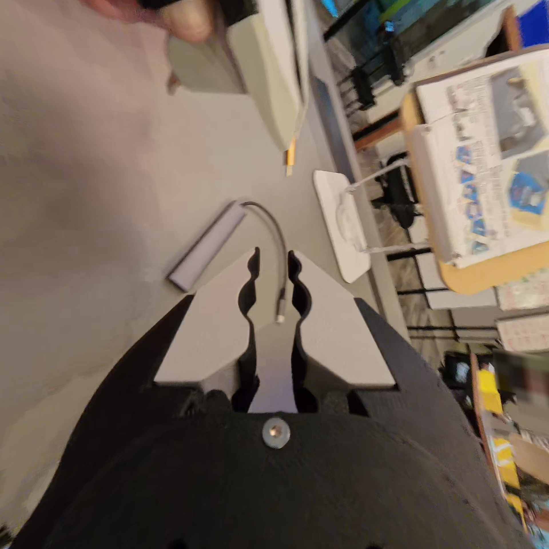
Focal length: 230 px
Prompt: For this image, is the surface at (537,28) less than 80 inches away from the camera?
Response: yes

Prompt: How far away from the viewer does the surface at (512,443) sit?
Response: 186.2 centimetres

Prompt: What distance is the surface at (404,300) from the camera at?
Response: 338.4 centimetres

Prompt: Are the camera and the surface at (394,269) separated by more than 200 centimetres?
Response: yes

